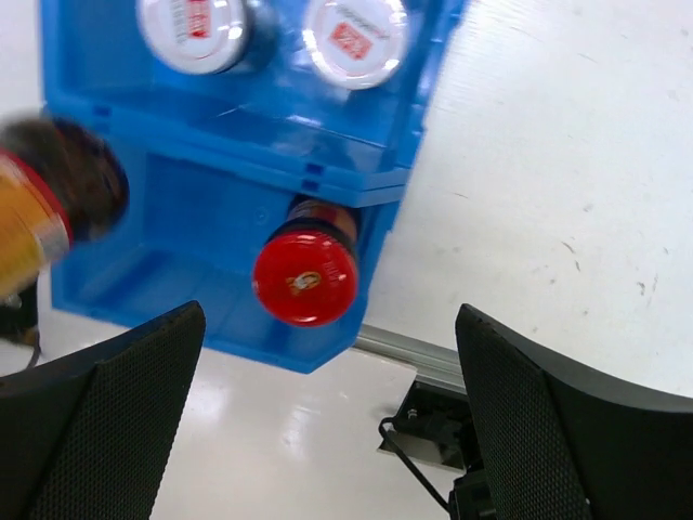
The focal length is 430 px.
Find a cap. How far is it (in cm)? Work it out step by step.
Location: (354, 38)
Edge pixels: (305, 44), (406, 44)
Apparent size = 406 − 305 = 101 px
Physical size ≈ 5.9 cm
Distance = focal length × physical size ÷ apparent size = 430 × 5.9 ÷ 101 = 25.1 cm
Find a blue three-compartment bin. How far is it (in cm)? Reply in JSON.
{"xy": [218, 151], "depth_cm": 26.3}
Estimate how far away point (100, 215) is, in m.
0.21
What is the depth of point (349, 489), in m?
0.54
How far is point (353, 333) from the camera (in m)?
0.37
